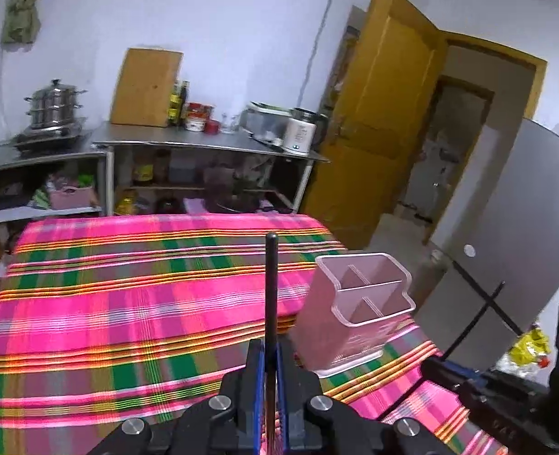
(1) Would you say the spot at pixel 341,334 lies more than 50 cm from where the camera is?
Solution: Nope.
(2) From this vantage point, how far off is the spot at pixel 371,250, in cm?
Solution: Roughly 240.0 cm.
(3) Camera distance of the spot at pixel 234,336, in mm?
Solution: Roughly 373 mm.
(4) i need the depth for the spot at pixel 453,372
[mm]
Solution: Roughly 168 mm.
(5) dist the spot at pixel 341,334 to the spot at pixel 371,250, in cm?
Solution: Roughly 221.7 cm.
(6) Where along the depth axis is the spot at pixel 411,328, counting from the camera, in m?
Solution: Roughly 0.490 m.
